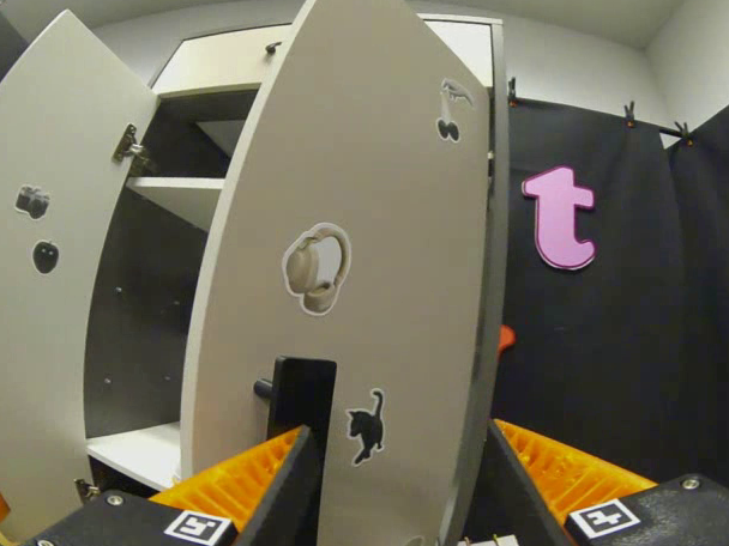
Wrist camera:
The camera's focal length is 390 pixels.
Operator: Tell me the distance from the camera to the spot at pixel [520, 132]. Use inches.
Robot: 34.4
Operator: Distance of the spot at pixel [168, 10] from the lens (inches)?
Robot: 61.5
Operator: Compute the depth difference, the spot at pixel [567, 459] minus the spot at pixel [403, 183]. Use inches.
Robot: -6.6
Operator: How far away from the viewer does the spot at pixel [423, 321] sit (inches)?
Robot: 10.8
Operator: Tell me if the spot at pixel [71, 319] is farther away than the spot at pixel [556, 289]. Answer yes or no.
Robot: No.
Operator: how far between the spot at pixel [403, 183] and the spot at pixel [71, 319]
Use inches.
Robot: 18.3
